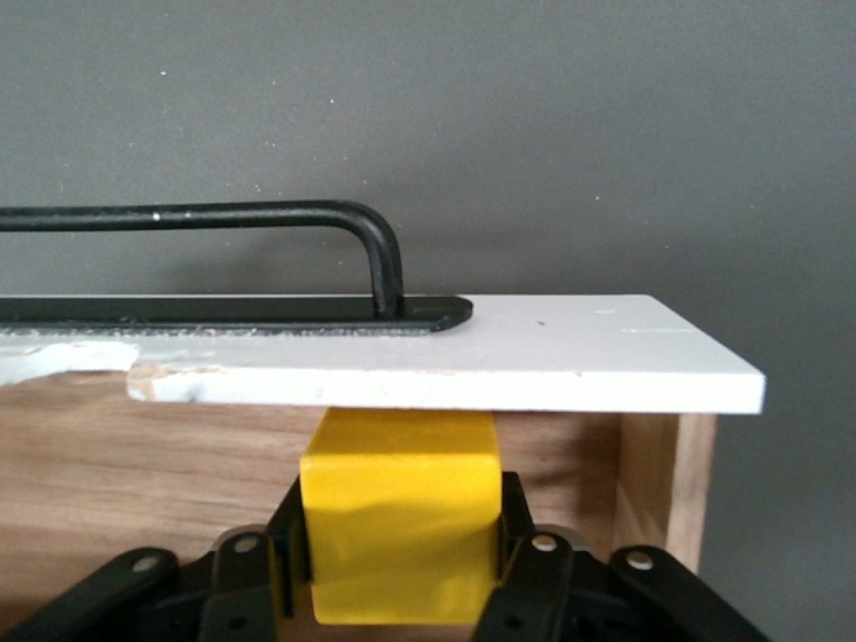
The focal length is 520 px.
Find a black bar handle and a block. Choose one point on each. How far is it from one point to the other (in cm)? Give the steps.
Black bar handle: pixel (343, 214), depth ≈ 14.4 cm
Block: pixel (403, 484), depth ≈ 12.6 cm
Difference in the image plane ≈ 7.2 cm
Depth difference = 14.4 - 12.6 = 1.8 cm
Distance = √(difference in the image plane² + depth difference²) = √(7.2² + 1.8²) = 7.4 cm
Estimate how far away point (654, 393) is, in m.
0.11
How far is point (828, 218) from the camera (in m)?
0.27
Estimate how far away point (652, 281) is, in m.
0.28
